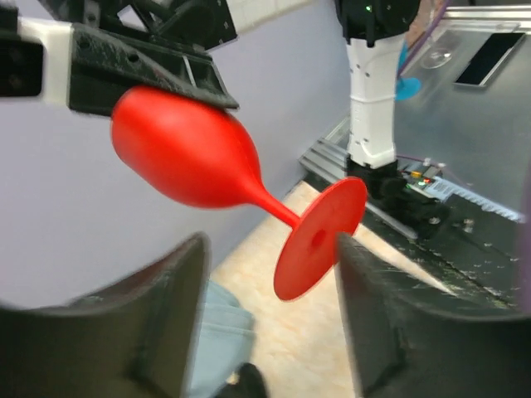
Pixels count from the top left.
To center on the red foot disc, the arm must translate right.
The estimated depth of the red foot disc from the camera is 15.9 cm.
